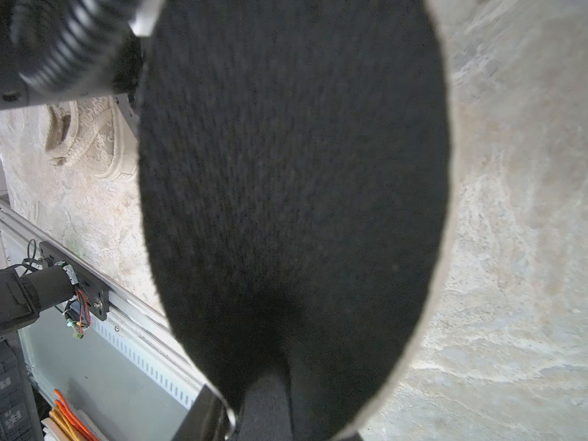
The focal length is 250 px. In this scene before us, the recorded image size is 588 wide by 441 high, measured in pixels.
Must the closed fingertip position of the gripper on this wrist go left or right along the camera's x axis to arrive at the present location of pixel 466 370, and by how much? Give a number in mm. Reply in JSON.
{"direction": "right", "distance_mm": 144}

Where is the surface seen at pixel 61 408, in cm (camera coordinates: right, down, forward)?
(-54.4, 40.9, 49.7)

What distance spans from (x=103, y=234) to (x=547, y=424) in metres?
0.52

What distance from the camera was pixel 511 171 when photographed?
174 millimetres

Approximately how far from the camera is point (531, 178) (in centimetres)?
17.2

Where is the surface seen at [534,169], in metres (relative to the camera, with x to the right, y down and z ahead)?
(0.144, -0.028, 0.170)

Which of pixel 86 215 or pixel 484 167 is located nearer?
pixel 484 167

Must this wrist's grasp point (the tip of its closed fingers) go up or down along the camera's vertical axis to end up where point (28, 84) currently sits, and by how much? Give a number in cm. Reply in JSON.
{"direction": "up", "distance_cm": 11.1}

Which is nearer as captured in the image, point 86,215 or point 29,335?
point 86,215

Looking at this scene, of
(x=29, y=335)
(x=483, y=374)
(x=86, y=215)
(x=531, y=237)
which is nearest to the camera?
(x=531, y=237)

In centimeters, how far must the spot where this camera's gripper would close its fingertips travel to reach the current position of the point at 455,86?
19.4

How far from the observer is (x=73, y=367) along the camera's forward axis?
49.2 centimetres

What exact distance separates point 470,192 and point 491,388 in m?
0.14

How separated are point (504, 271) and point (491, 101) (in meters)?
0.10

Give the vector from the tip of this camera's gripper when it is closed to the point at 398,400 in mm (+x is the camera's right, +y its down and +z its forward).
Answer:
(104, 97, 137)

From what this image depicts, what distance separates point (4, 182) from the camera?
0.51 m

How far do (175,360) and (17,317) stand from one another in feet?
0.81

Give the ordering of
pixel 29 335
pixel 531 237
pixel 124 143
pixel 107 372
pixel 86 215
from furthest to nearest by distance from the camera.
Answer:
pixel 29 335 > pixel 107 372 > pixel 86 215 > pixel 124 143 > pixel 531 237

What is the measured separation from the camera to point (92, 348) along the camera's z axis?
436 millimetres

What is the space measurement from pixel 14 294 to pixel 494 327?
582 mm

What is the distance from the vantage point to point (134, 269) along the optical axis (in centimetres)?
34.4

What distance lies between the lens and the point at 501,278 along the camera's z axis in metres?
0.19

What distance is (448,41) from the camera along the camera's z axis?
173mm

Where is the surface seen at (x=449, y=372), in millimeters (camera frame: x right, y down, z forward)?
(124, 114, 209)

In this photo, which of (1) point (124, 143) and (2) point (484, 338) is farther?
(1) point (124, 143)

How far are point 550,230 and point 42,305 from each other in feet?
1.98

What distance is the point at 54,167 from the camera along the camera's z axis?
0.37 meters
